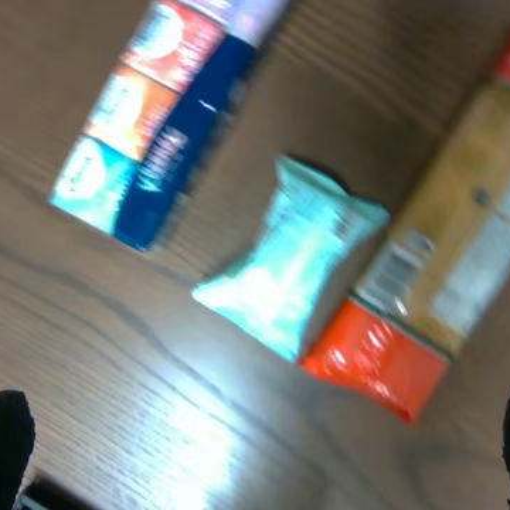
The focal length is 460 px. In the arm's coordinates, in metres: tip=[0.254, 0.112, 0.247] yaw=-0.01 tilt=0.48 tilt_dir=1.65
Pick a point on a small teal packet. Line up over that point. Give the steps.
Small teal packet: pixel (265, 291)
Where the gripper would land: (261, 310)
Error right in the picture: about 0.003 m
Error up in the picture: about 0.014 m
Picture right, in the arm's axes = (cos(yaw), sin(yaw)) = (cos(-0.01), sin(-0.01)) = (1.000, -0.010)
Picture up, in the arm's axes = (-sin(yaw), cos(yaw)) = (0.010, 1.000)
Move = error right * picture right + error up * picture up = 0.003 * (1.000, -0.010) + 0.014 * (0.010, 1.000) = (0.003, 0.014) m
New position = tip + move = (0.254, 0.112) + (0.003, 0.014) = (0.257, 0.126) m
Length of the move = sqrt(0.003^2 + 0.014^2) = 0.014 m
Lined up to begin with (within 0.02 m)? 0.014 < 0.02, so yes
